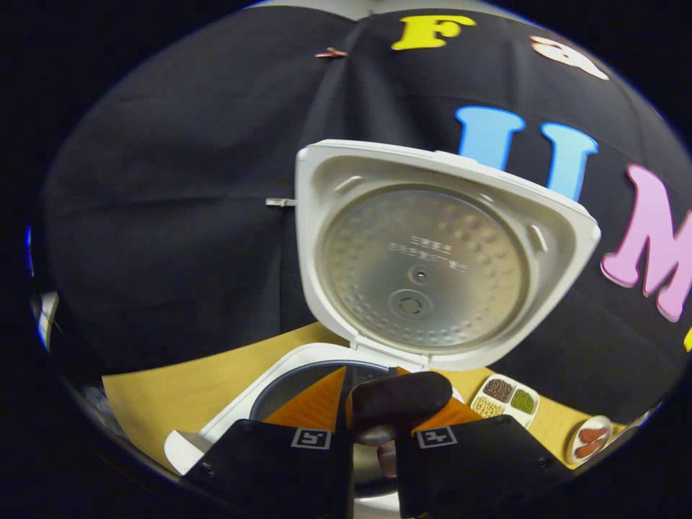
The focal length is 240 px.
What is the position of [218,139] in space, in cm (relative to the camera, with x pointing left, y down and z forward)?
(46.7, -48.1, 62.3)

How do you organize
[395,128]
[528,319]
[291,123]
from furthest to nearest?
[291,123], [395,128], [528,319]

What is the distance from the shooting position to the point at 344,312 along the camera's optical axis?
0.244m

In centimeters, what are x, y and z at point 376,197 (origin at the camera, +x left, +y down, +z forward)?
(-2.1, -5.1, 16.0)

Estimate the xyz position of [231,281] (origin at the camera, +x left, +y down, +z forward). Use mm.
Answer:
(496, 103, 908)

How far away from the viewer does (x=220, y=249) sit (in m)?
0.822

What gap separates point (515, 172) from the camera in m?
0.361

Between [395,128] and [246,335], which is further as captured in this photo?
[246,335]

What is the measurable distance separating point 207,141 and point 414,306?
857 mm

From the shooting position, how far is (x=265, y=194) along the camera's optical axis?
28.54 inches

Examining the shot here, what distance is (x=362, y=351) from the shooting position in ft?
0.876

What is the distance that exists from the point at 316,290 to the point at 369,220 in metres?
0.102

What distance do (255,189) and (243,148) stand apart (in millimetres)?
207

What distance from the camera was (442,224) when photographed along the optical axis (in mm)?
152

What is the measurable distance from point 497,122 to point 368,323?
0.532 meters

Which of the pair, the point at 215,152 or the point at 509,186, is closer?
the point at 509,186

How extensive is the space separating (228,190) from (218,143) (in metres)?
0.213

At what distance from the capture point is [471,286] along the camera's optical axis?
165mm

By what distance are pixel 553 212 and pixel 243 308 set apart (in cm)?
106.1

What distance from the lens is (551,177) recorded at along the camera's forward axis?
316 mm

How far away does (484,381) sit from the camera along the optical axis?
1.158 ft

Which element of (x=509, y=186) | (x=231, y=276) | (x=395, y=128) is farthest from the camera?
(x=231, y=276)

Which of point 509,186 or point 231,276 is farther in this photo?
point 231,276
